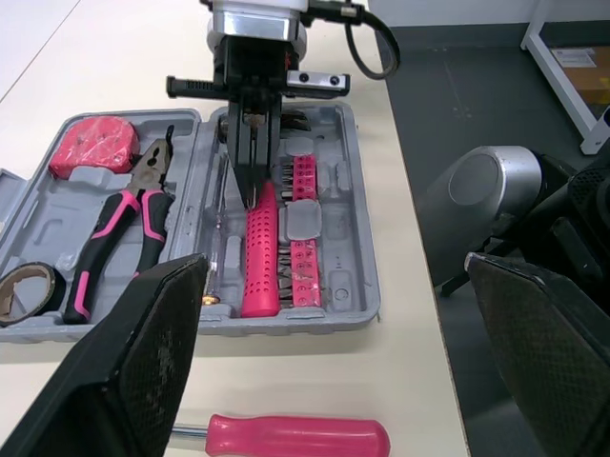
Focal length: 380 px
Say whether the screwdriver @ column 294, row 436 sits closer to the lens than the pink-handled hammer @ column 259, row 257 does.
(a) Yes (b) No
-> (a) Yes
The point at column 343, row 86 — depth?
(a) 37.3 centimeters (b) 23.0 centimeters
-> (b) 23.0 centimeters
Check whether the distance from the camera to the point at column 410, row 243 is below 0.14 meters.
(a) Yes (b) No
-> (b) No
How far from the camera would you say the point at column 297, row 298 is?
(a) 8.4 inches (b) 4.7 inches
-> (a) 8.4 inches
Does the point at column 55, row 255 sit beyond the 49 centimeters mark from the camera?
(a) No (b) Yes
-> (a) No
